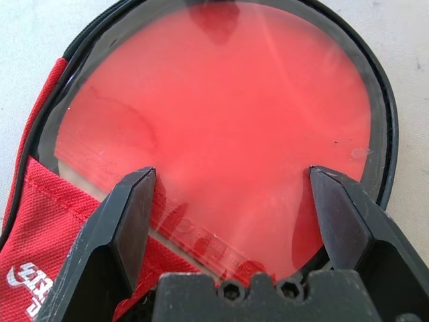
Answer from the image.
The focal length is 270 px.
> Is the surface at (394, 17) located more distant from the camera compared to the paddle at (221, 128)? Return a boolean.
True
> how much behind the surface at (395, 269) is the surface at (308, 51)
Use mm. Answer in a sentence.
From the viewpoint, the surface at (308, 51) is farther than the surface at (395, 269) by approximately 87 mm.
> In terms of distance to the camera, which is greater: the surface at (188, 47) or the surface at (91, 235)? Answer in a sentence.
Between the surface at (188, 47) and the surface at (91, 235), the greater distance from the camera belongs to the surface at (188, 47).
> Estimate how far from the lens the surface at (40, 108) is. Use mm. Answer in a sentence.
The surface at (40, 108) sits 137 mm from the camera.
